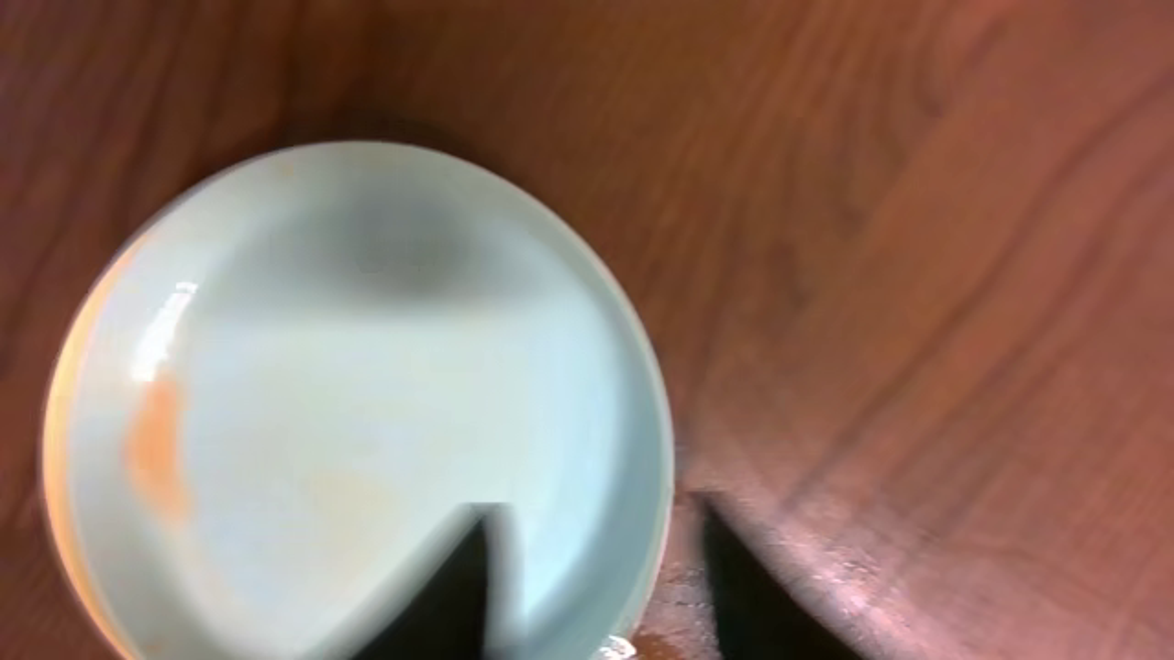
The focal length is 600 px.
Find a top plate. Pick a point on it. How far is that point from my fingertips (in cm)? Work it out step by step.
Where the fingertips would meet: at (580, 546), depth ≈ 9.5 cm
Top plate: at (349, 367), depth ≈ 21.0 cm
Forward = object depth - fingertip depth = 21.0 - 9.5 = 11.5 cm
Right of the fingertips ≈ -8.2 cm
Down from the fingertips ≈ -2.1 cm
Distance = sqrt(forward^2 + right^2 + down^2) = sqrt(11.5^2 + (-8.2)^2 + (-2.1)^2) = 14.3 cm
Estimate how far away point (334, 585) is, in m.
0.211
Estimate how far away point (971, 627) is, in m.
0.226
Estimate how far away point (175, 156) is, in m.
0.209
